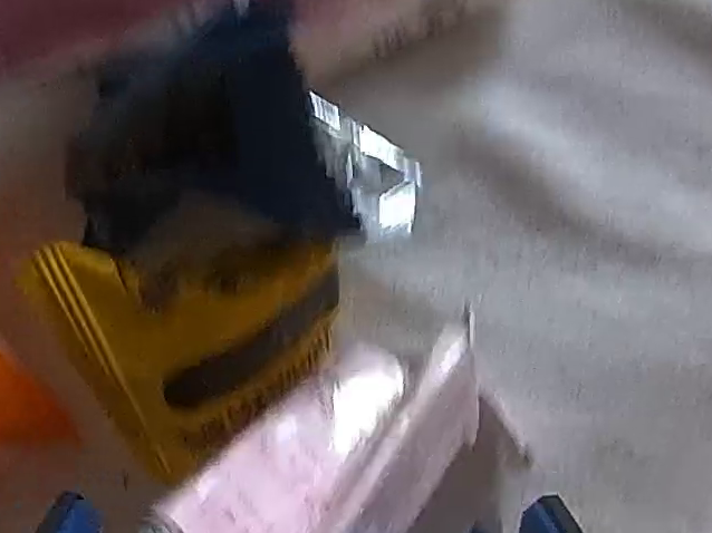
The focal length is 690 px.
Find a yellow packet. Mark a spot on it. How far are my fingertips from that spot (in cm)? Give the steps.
Where the fingertips would meet: at (316, 524), depth ≈ 12.9 cm
Yellow packet: at (185, 358), depth ≈ 12.8 cm
Ahead = object depth − fingertip depth = 12.8 − 12.9 = -0.1 cm
Right of the fingertips ≈ -2.5 cm
Down from the fingertips ≈ -3.2 cm
Total distance = √(ahead² + right² + down²) = √((-0.1)² + (-2.5)² + (-3.2)²) = 4.1 cm
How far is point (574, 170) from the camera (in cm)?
15.9
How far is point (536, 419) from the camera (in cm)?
15.3
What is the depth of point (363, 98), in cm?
18.1
